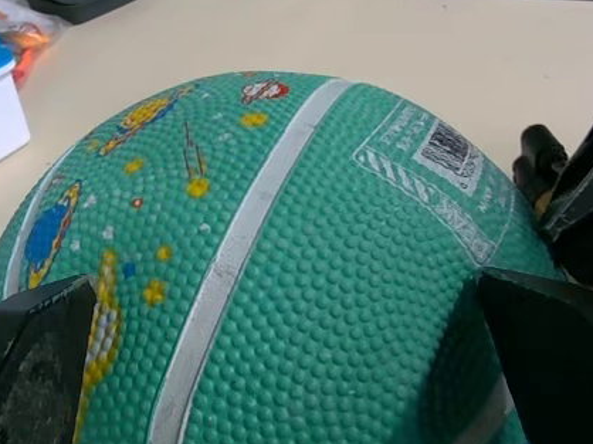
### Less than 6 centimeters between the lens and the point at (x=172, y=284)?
no

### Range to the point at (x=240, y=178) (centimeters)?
10.3

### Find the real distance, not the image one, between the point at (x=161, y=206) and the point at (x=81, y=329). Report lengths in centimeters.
2.8

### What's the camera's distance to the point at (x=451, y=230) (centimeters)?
11.3

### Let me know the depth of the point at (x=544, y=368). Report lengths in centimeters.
8.3

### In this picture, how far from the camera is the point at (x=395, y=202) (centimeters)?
11.0

